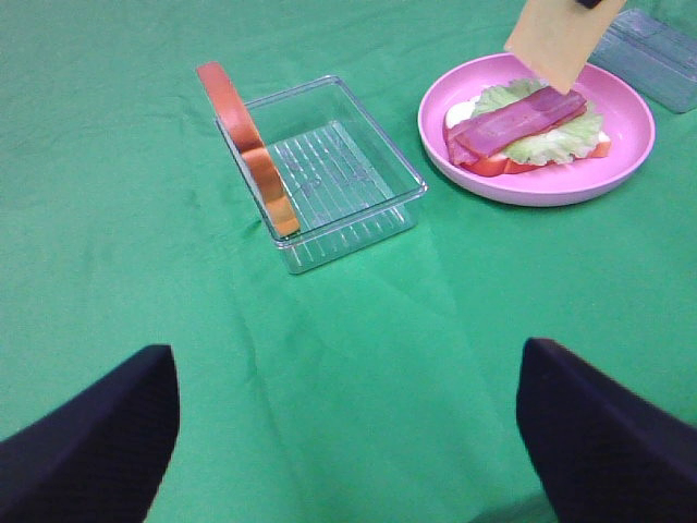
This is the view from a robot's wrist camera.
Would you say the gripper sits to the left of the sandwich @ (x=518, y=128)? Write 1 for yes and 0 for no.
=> 1
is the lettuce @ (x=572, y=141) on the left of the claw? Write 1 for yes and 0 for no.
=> 0
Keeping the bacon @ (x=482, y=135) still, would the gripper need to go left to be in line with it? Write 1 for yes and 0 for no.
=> 0
